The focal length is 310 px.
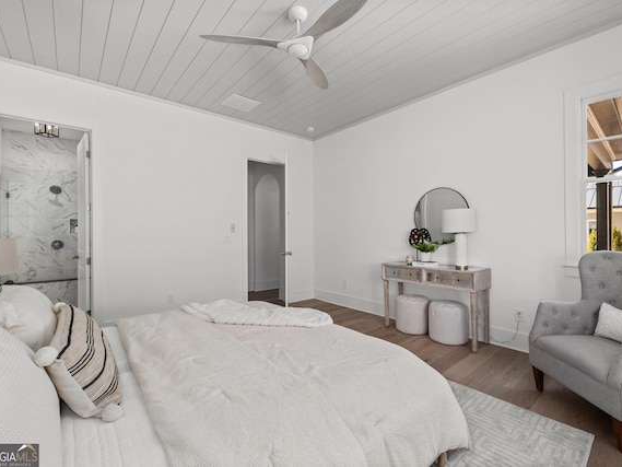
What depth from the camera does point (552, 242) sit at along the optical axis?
2.71 metres

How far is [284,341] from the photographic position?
171 centimetres

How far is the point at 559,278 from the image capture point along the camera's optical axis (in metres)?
2.68

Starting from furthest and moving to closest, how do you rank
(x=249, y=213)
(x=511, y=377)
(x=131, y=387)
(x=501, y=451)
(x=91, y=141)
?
(x=249, y=213)
(x=91, y=141)
(x=511, y=377)
(x=501, y=451)
(x=131, y=387)

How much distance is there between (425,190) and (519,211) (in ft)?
3.38

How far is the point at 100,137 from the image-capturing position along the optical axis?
11.0 feet

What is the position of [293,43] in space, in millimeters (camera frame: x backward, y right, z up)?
(-2047, -112, 1262)

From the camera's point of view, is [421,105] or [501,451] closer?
[501,451]

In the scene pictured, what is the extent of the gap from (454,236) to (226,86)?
3.01 metres

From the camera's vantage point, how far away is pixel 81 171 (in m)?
3.48

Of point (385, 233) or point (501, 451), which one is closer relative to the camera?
point (501, 451)

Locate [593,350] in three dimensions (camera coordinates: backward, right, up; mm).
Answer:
(-1787, 1682, -696)

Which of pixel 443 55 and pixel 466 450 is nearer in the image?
pixel 466 450

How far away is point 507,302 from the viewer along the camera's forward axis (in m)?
3.00

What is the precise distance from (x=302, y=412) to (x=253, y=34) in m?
2.66

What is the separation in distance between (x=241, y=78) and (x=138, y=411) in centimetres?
303

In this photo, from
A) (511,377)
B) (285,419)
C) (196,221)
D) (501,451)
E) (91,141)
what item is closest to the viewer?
(285,419)

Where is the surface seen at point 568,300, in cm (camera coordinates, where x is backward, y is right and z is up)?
(-263, 226, -58)

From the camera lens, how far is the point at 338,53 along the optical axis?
2.70m

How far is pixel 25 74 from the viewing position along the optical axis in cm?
297

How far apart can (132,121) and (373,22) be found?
9.17ft

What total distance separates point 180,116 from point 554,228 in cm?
422

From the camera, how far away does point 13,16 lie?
2296 millimetres
